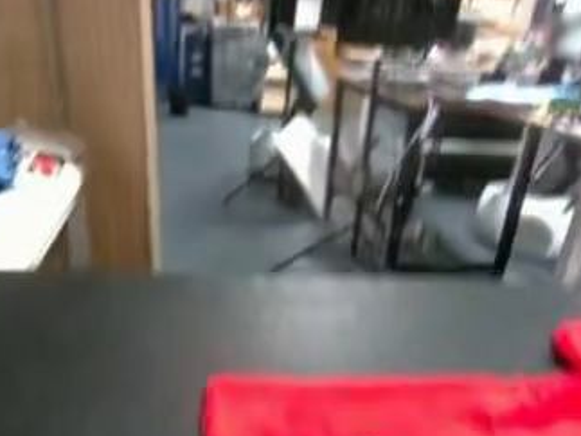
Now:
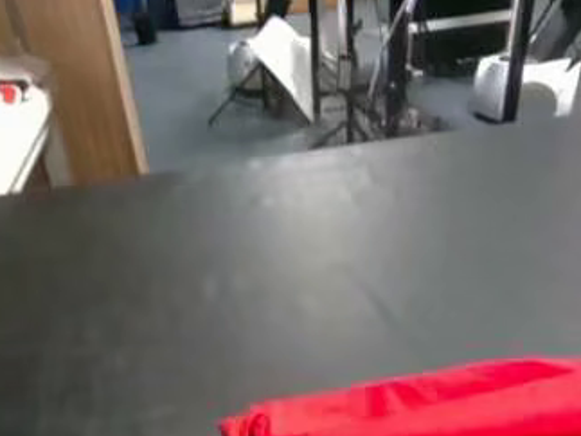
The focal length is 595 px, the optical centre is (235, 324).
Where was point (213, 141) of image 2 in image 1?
[225, 220]
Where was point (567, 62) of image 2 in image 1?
[565, 202]
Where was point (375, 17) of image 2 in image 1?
[392, 132]
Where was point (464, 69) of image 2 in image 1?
[471, 191]
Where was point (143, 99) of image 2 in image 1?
[165, 169]
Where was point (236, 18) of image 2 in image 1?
[265, 107]
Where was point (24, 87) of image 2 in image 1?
[61, 162]
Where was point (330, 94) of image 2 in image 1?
[342, 194]
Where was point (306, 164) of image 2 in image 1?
[308, 290]
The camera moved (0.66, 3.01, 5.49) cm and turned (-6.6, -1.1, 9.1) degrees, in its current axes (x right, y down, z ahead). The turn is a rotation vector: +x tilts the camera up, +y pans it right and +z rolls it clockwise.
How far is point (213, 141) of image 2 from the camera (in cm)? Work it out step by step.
Match in image 1: (225, 220)
Lens distortion: small
Without the rotation = (225, 220) rotated by (6.6, 1.1, -9.1) degrees = (214, 150)
Disparity in y = 150 − 141 = 9 px, too small to triangulate
Estimated depth ≈ 298.2 cm
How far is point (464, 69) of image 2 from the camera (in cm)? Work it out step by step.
Match in image 1: (471, 191)
Lens distortion: small
Without the rotation = (471, 191) rotated by (6.6, 1.1, -9.1) degrees = (463, 77)
Disparity in y = 77 − 69 = 8 px, too small to triangulate
Estimated depth ≈ 353.1 cm
